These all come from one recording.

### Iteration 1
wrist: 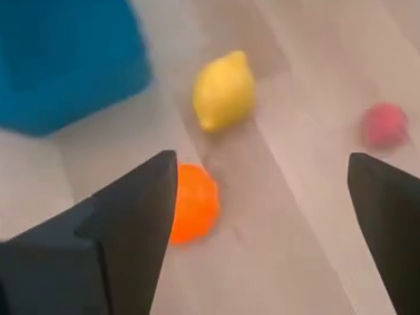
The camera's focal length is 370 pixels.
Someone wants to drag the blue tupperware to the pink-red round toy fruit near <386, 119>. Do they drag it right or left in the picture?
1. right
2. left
1
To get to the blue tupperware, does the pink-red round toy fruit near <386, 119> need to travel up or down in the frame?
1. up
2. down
1

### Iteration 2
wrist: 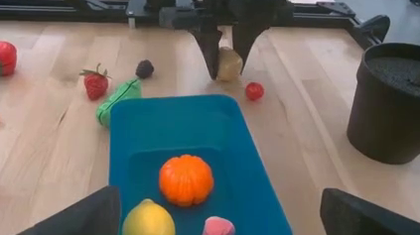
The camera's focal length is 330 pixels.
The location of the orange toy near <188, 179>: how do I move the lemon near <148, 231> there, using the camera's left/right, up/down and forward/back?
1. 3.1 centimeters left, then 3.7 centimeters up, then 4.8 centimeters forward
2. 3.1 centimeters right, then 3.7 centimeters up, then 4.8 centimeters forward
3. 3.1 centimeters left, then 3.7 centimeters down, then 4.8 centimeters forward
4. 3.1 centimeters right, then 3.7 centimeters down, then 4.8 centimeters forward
2

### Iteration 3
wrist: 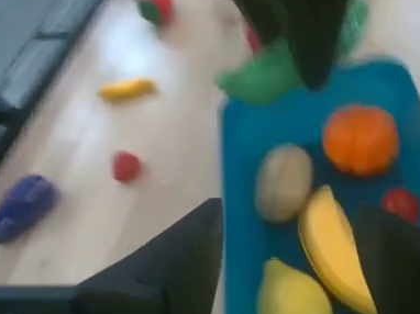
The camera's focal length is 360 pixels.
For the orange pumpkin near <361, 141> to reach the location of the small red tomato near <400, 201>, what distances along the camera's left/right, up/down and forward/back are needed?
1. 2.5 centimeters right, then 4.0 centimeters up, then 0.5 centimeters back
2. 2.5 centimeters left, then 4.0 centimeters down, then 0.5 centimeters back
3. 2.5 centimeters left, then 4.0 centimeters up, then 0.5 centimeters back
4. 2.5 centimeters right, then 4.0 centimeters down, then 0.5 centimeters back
4
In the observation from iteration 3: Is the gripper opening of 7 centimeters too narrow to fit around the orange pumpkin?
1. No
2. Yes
1
